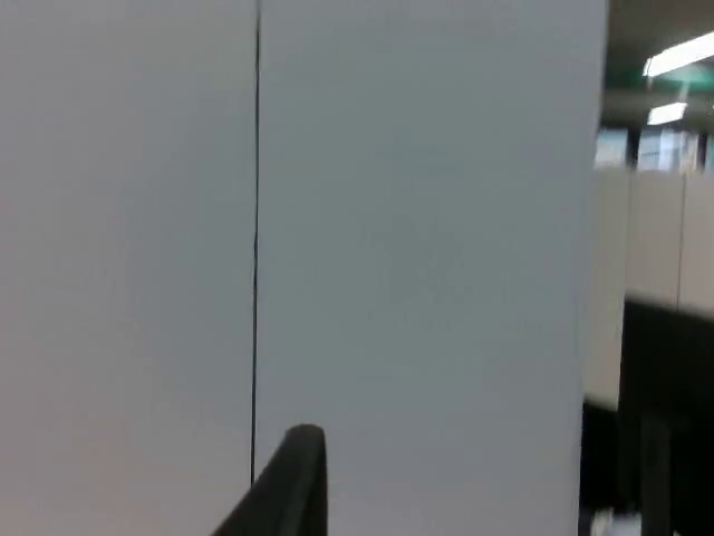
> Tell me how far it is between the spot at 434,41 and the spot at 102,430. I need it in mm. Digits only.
576
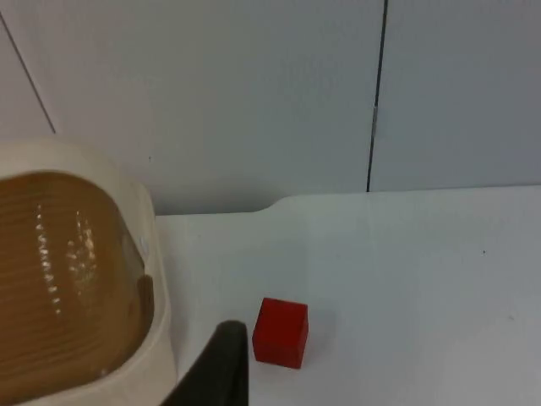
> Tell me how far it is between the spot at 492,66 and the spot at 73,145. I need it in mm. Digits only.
458
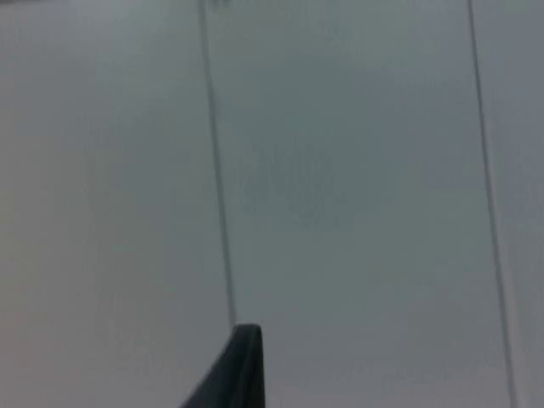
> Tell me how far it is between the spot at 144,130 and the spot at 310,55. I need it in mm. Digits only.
133
